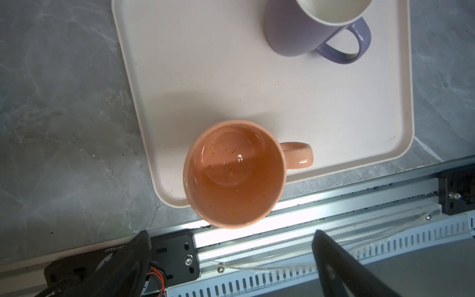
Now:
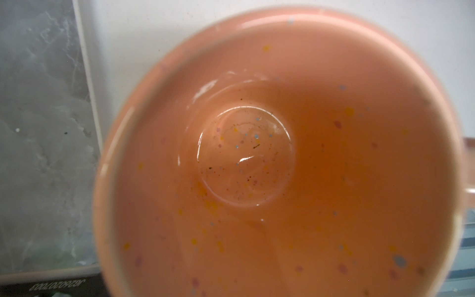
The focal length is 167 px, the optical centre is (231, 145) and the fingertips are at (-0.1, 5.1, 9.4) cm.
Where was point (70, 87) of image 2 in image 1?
[124, 128]
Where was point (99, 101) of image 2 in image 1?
[144, 134]
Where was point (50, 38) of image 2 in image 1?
[111, 101]
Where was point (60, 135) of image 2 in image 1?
[119, 156]
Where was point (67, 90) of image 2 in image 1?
[122, 130]
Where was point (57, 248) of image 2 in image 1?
[119, 224]
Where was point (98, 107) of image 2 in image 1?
[144, 138]
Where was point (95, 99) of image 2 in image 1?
[143, 135]
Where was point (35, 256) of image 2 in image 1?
[106, 231]
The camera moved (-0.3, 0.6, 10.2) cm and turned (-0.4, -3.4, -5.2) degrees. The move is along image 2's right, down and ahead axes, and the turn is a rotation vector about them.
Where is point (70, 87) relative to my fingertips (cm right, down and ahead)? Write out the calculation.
In image 1: (124, 128)
Lens distortion: small
With the camera's turn undone = (124, 128) rotated by (0.4, 3.4, 5.2) degrees = (139, 119)
Shift in x = 139 - 70 = 69 px
Pixels from centre = 139 - 231 = -92 px
Depth = (focal length * move right - pixels from centre * move ahead) / shift = (167 * (-0.3) - (-92) * 10.2) / 69 = (-50.1 - (-938.4)) / 69 = 888.3 / 69 = 12.9 cm
Right of the camera ≈ -12.5 cm
Down from the camera ≈ -4.2 cm
From the fingertips = (right, down, depth) - fingertips = (-12.5, -4.2, 12.9) - (-0.1, 5.1, 9.4) = (-12.4, -9.3, 3.5) cm
Would closing now pinch that exact spot? no
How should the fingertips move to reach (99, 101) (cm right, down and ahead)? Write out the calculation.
In image 1: (144, 134)
Lens distortion: small
With the camera's turn undone = (144, 134) rotated by (0.4, 3.4, 5.2) degrees = (158, 126)
Shift in x = 158 - 99 = 59 px
Pixels from centre = 158 - 231 = -73 px
Depth = (focal length * move right - pixels from centre * move ahead) / shift = (167 * (-0.3) - (-73) * 10.2) / 59 = (-50.1 - (-744.6)) / 59 = 694.5 / 59 = 11.8 cm
Right of the camera = (x - centre x) * depth / focal length = (99 - 231) * 11.8 / 167 = -9.3 cm
Down from the camera = (y - centre y) * depth / focal length = (101 - 145) * 11.8 / 167 = -3.1 cm
From the fingertips = (right, down, depth) - fingertips = (-9.3, -3.1, 11.8) - (-0.1, 5.1, 9.4) = (-9.2, -8.2, 2.4) cm
Would closing now pinch that exact spot? no
